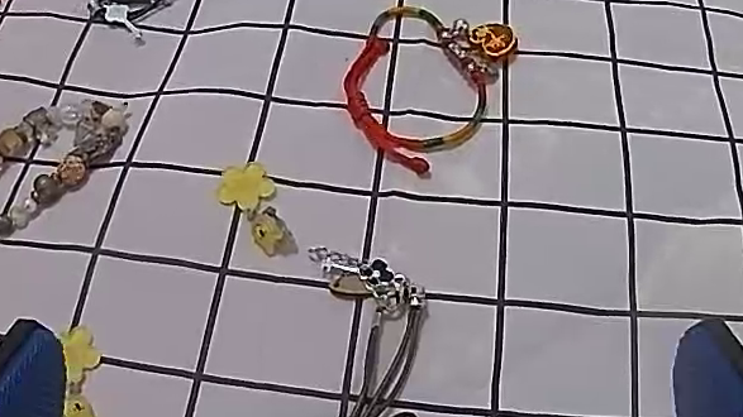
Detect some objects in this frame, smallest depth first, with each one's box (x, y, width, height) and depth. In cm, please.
yellow flower earring: [215, 160, 80, 97]; 27.9 cm
beaded bracelet: [343, 5, 175, 172]; 32.2 cm

